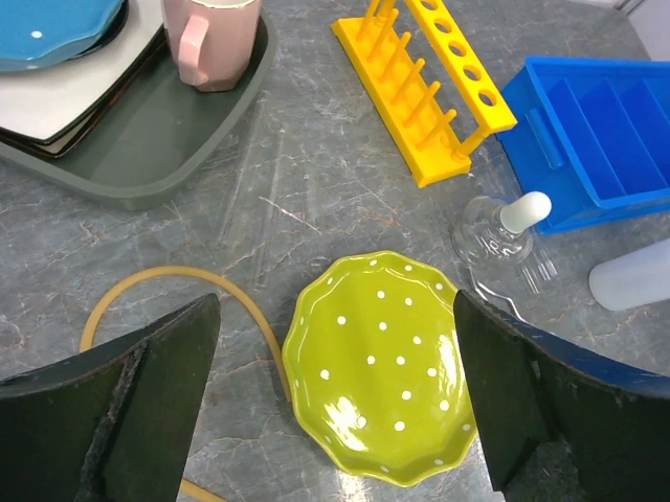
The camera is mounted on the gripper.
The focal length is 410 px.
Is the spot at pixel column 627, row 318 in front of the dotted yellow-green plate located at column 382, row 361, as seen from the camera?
No.
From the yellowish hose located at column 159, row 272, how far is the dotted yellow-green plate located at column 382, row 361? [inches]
8.1 in.
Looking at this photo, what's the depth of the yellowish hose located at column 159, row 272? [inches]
13.3 in.
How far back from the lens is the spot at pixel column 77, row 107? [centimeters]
33.0 cm.
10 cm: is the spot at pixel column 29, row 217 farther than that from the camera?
Yes.
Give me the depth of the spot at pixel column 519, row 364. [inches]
3.8 in.
